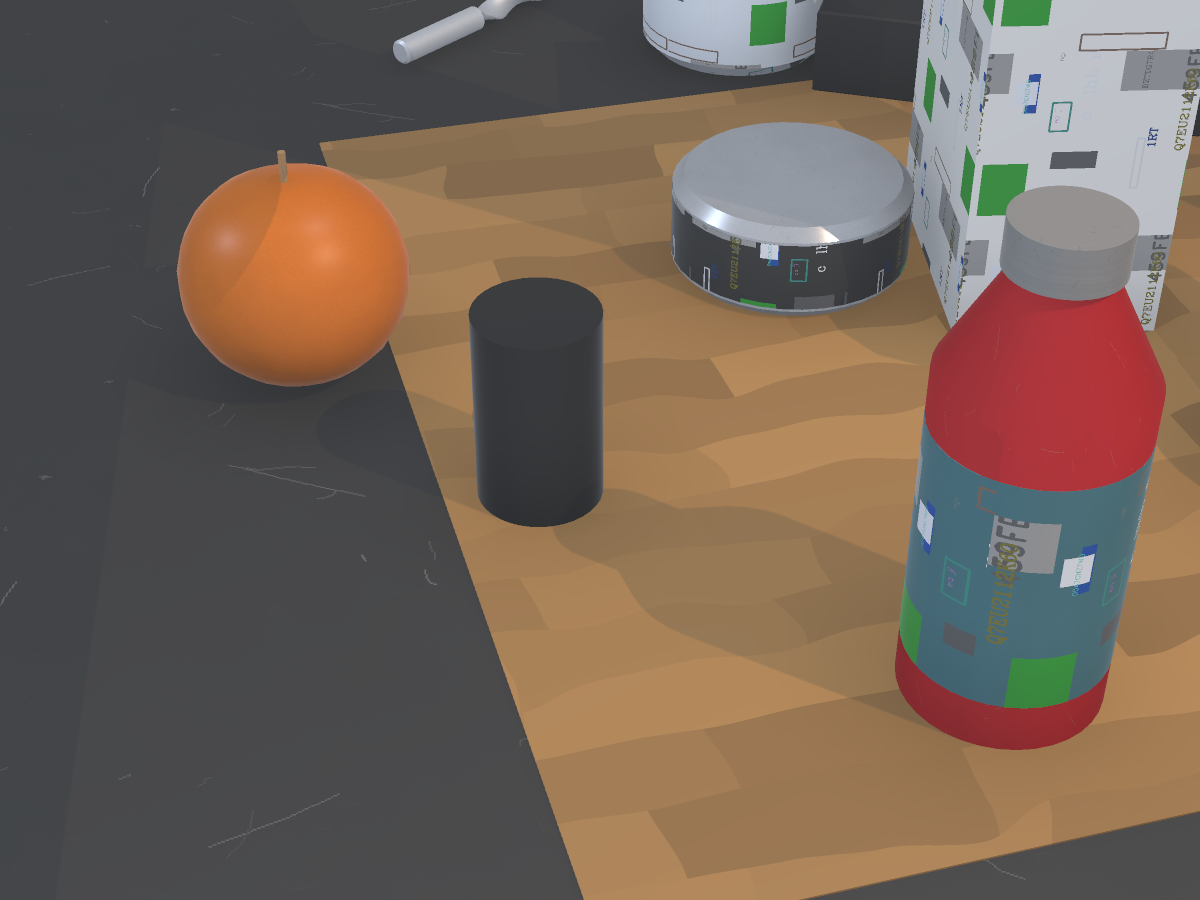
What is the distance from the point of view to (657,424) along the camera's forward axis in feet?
2.066

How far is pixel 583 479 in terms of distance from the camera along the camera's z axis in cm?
58.4

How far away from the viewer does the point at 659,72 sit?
2.747ft

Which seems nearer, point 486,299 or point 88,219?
point 486,299

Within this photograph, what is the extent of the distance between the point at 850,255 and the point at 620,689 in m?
0.204

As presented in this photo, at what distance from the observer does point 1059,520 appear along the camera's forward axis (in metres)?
0.467

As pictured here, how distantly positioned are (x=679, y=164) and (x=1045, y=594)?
0.894 feet

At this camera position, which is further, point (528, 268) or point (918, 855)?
point (528, 268)

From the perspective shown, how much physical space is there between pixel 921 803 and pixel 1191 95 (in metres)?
0.258

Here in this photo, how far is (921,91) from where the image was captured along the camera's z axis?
708mm

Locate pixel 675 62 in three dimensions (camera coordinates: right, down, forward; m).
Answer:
(0.032, -0.166, 0.844)

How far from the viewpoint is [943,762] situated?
1.670ft

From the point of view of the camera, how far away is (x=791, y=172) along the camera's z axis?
692 mm

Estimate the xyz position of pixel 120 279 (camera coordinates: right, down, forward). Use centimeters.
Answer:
(-17.1, -6.1, 70.3)

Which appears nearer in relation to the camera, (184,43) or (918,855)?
(918,855)

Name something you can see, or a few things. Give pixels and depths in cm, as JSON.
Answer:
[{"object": "bottle", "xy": [1031, 481], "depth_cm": 46.2}]

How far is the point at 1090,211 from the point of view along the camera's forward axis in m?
0.453

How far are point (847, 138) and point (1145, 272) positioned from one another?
120mm
